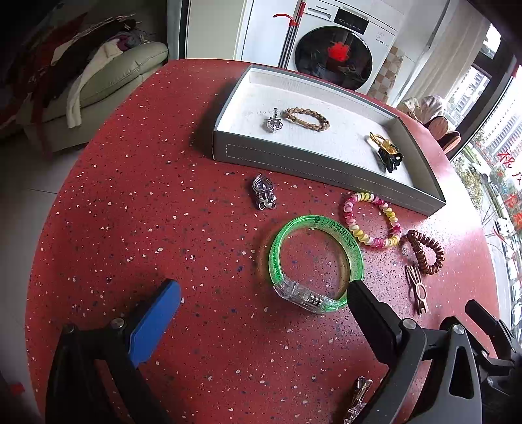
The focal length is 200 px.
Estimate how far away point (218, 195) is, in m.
0.163
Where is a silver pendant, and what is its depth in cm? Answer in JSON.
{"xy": [272, 121], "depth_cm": 21.3}
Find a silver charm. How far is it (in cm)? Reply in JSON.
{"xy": [263, 191], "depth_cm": 16.5}
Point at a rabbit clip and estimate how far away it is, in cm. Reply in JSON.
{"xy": [418, 289], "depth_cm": 15.2}
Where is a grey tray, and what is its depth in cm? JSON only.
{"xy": [313, 166], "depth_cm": 17.2}
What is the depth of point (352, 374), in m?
0.110
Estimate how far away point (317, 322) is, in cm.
12.8
